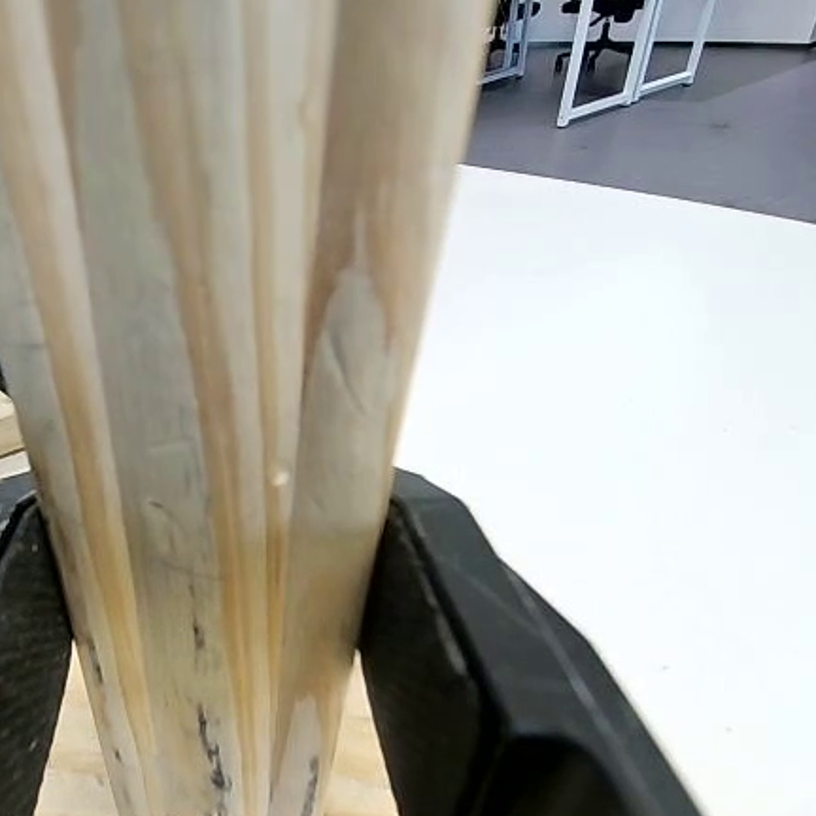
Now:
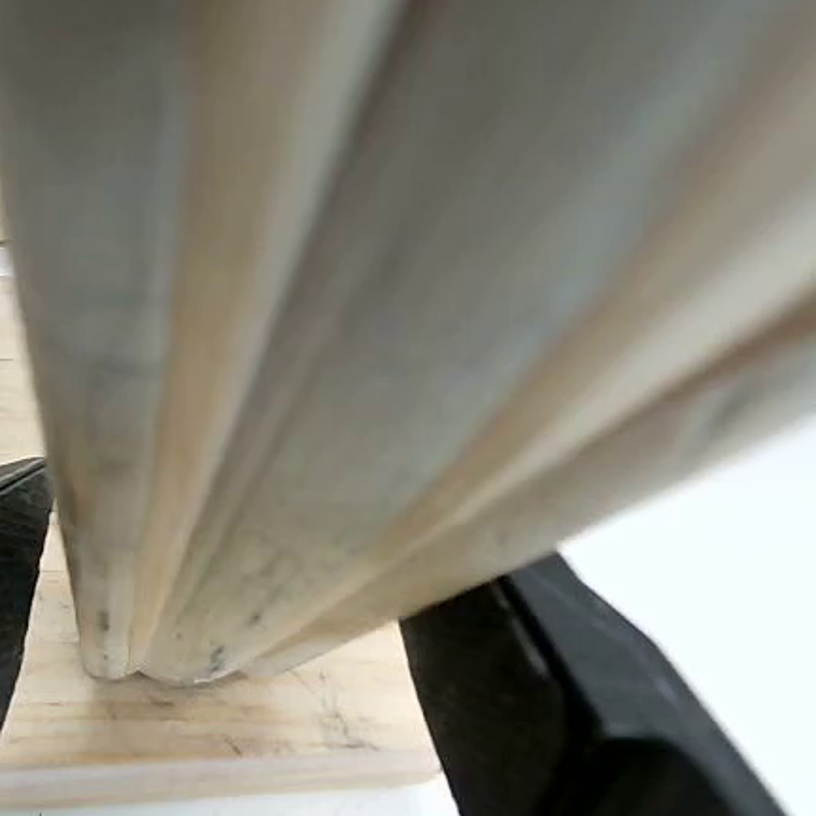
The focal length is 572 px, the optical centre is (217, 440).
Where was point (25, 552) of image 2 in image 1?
on the gripper
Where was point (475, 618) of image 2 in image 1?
on the gripper
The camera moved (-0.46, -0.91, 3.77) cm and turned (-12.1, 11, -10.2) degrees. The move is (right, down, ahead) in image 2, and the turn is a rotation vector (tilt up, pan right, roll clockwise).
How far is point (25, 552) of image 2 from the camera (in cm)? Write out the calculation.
In image 1: it moves with the camera, so can't triangulate
Estimated depth ≈ 8.2 cm
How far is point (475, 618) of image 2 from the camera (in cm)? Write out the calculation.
In image 1: it moves with the camera, so can't triangulate
Estimated depth ≈ 6.6 cm
